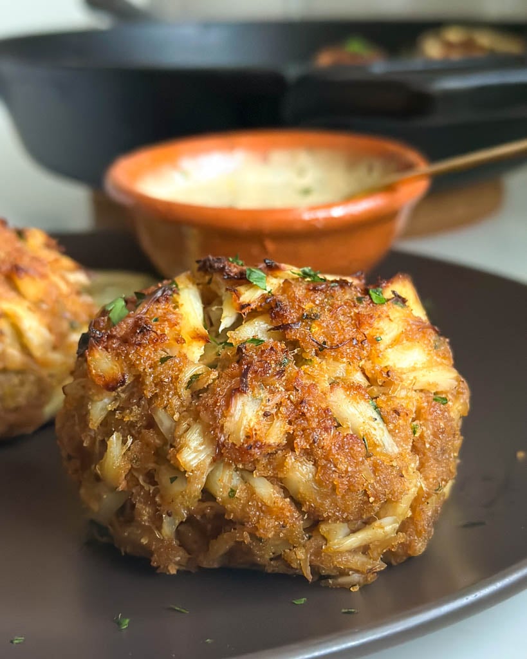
Tell me if the terracotta bowl seen at [269, 227] is farther away than the crab cake seen at [264, 421]. Format: JSON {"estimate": true}
Do you think the white aioli sauce seen at [266, 179] or the spot at [370, 482] is closer to the camera? Format: JSON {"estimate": "spot at [370, 482]"}
How far from the camera would you say the spot at [124, 451] is? Measure in m. Format: JSON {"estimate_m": 0.279}
